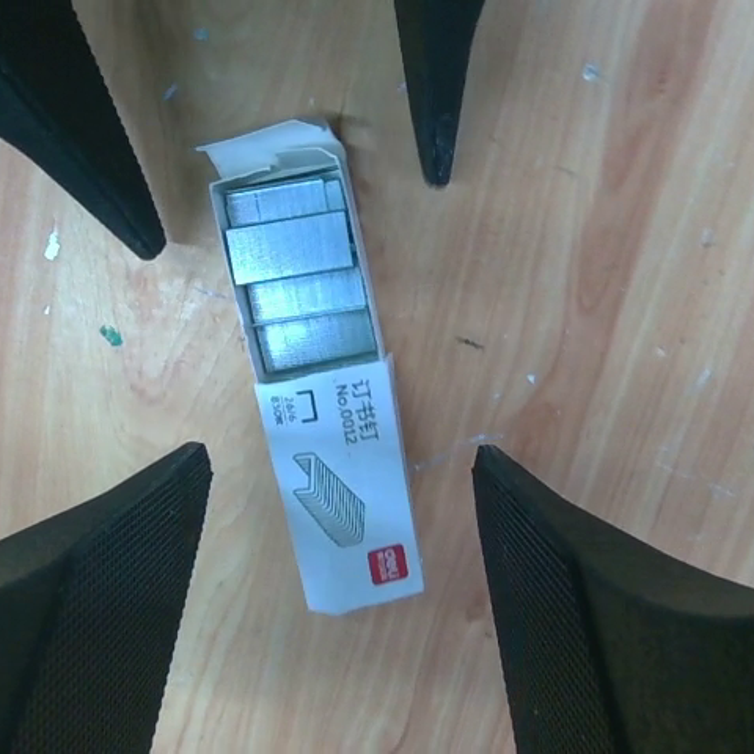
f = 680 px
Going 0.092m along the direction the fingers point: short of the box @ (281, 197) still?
no
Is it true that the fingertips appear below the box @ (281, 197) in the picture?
yes
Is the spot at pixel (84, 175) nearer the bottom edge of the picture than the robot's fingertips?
no
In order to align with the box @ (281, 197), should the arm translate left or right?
left
